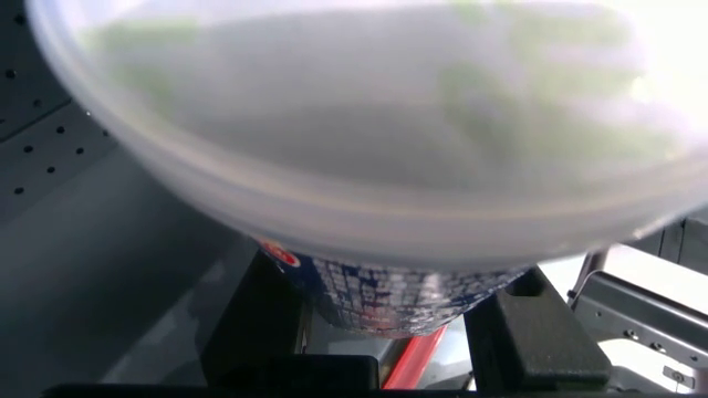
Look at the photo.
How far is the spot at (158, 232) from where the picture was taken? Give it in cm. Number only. 25.5
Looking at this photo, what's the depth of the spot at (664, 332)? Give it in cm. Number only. 32.2
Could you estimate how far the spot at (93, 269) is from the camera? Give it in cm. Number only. 23.5
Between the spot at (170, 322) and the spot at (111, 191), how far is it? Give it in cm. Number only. 11.3
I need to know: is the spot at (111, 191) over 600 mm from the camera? nope
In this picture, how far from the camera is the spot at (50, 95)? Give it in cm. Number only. 23.5
